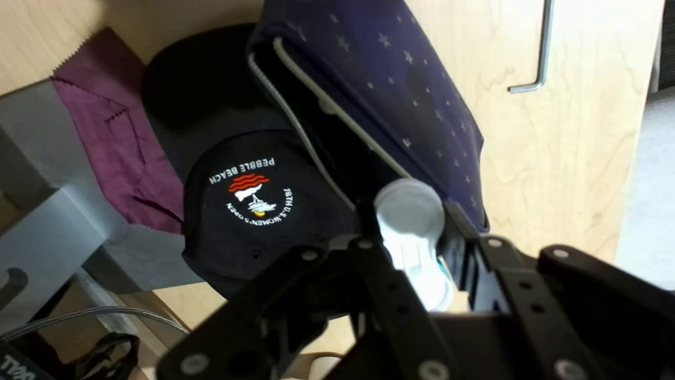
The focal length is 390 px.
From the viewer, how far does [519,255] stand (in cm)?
12.5

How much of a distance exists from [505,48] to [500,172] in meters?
0.099

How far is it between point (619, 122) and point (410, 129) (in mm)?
188

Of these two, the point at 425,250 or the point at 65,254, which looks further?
the point at 65,254

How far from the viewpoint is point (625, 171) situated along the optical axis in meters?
0.292

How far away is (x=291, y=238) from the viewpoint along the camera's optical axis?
0.975ft

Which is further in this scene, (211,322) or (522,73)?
(522,73)

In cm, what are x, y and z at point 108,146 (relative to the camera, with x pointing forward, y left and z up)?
(31.9, 19.0, 3.7)

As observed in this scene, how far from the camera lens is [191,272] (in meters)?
0.437

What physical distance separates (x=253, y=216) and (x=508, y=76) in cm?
20.4

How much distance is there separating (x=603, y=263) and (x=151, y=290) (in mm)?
473

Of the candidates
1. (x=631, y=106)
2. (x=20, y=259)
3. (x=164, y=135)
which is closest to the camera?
(x=631, y=106)

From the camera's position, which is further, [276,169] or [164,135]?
[164,135]

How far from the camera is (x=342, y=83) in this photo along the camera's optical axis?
0.150 metres

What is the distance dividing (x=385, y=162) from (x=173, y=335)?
19.29 inches

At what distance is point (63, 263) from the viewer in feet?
1.208

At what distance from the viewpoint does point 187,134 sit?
0.293 meters

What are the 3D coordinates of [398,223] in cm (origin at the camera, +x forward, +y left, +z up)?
(15.9, -2.4, -1.3)

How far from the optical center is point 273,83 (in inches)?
5.86

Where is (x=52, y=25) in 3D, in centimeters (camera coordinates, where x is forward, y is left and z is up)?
(28.4, 21.0, 12.2)

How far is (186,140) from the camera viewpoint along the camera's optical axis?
0.298m

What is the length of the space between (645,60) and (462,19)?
118mm

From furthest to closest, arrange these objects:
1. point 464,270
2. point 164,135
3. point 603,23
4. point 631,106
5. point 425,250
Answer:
1. point 164,135
2. point 631,106
3. point 603,23
4. point 425,250
5. point 464,270
